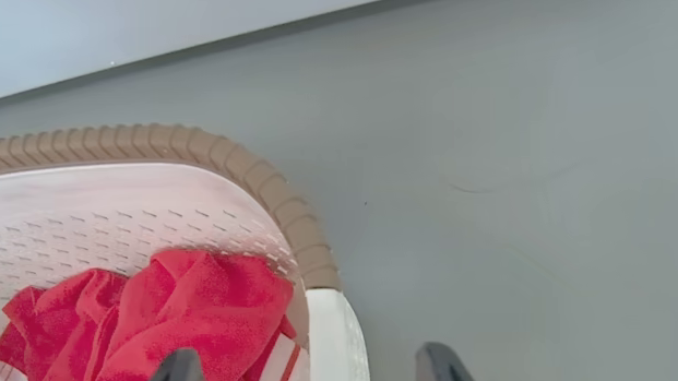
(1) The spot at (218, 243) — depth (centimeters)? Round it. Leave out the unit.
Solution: 24
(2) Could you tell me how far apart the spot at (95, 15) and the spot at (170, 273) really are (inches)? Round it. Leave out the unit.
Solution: 7
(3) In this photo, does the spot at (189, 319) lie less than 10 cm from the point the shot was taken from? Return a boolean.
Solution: False
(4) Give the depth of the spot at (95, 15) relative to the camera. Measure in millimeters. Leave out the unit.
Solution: 325
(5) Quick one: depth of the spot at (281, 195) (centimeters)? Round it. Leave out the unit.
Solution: 17
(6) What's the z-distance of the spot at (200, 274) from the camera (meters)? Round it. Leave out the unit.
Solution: 0.23
